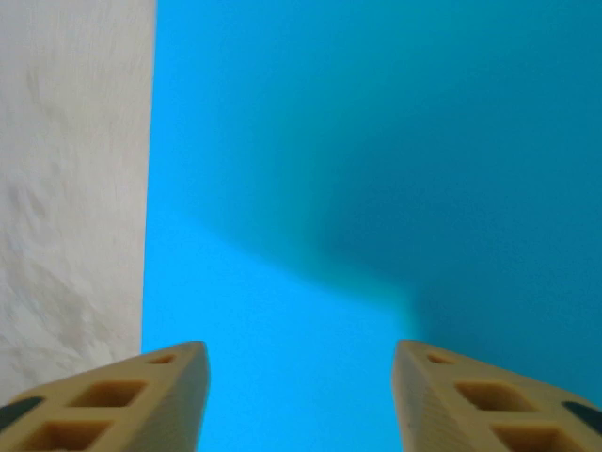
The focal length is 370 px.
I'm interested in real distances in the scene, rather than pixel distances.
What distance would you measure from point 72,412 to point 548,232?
0.318 feet

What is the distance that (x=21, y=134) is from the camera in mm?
162

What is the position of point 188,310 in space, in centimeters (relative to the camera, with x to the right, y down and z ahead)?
(-4.2, 3.3, 14.1)

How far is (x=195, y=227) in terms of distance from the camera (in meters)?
0.127

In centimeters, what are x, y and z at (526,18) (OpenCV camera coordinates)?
(4.4, -4.0, 7.1)

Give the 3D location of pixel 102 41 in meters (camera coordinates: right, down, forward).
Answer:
(-0.066, -0.061, 0.124)

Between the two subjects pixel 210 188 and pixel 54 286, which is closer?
pixel 210 188

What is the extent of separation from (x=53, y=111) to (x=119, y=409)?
0.133m

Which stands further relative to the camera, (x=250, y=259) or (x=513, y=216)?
(x=250, y=259)

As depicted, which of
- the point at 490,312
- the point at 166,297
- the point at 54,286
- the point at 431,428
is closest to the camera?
the point at 431,428

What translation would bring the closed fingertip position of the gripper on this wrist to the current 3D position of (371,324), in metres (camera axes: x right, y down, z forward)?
(0.020, -0.005, 0.012)

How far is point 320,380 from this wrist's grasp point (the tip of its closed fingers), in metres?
0.032

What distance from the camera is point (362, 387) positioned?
0.113 m

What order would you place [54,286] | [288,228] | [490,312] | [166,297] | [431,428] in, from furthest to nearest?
[54,286], [166,297], [288,228], [490,312], [431,428]

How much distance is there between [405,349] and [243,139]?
0.071m

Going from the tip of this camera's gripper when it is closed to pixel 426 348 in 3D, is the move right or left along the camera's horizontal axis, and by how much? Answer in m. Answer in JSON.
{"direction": "right", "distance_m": 0.029}

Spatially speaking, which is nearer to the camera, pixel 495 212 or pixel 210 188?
pixel 495 212

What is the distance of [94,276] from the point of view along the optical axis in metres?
0.165

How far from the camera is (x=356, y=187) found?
9.6 cm

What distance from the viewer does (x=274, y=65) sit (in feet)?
0.321

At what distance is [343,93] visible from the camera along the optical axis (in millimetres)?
91

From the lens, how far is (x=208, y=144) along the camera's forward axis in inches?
4.53

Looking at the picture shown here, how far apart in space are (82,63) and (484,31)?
130 mm

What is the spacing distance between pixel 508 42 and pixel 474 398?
0.071 meters

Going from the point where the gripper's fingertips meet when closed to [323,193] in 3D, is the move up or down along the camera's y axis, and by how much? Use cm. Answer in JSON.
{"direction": "up", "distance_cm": 4.2}

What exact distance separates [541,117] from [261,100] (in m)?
0.067

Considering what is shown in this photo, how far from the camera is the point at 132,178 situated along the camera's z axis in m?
0.136
